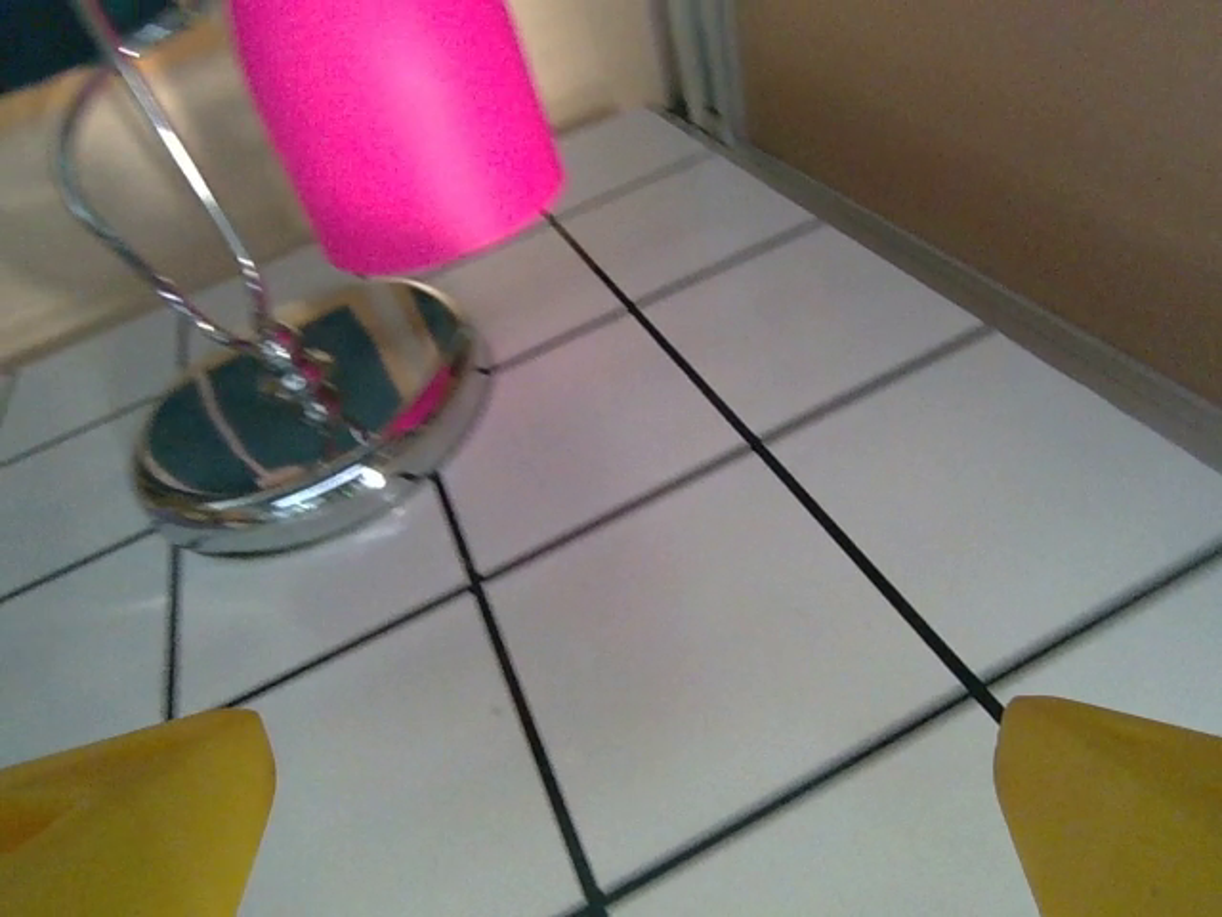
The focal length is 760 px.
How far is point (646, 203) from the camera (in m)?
0.381
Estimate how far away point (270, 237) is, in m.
0.467
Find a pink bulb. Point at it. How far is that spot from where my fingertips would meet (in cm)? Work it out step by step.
Where the fingertips would meet: at (627, 745), depth ≈ 9.3 cm
Pink bulb: at (392, 125), depth ≈ 19.7 cm
Ahead = object depth - fingertip depth = 19.7 - 9.3 = 10.4 cm
Right of the fingertips ≈ -5.9 cm
Down from the fingertips ≈ -12.4 cm
Total distance = √(ahead² + right² + down²) = √(10.4² + (-5.9)² + (-12.4)²) = 17.2 cm
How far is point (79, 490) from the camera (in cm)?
32.4
